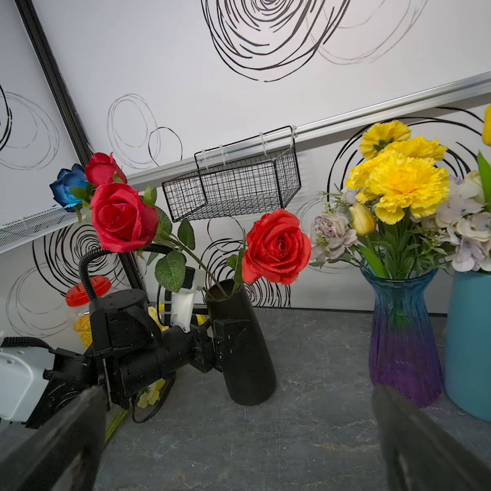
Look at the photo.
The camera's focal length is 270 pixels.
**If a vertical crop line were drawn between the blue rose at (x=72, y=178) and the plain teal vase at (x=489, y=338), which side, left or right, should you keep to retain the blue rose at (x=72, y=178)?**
Left.

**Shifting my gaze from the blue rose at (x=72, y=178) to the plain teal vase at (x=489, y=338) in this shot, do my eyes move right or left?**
Right.

